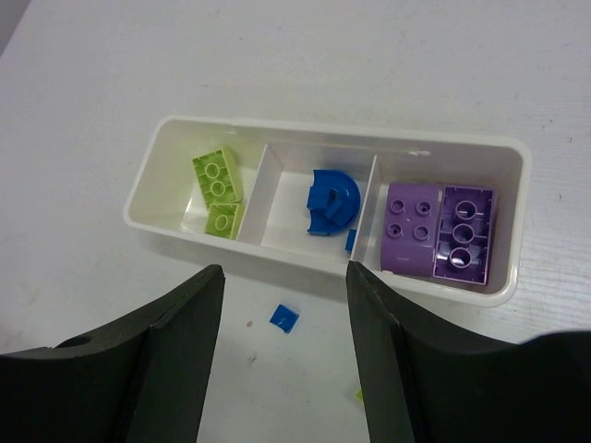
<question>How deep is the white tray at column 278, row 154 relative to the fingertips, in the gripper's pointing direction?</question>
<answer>The white tray is 154 mm ahead.</answer>
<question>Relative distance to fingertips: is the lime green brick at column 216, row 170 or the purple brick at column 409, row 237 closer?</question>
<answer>Should be the purple brick.</answer>
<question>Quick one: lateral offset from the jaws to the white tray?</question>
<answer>Approximately 9 mm to the left.</answer>
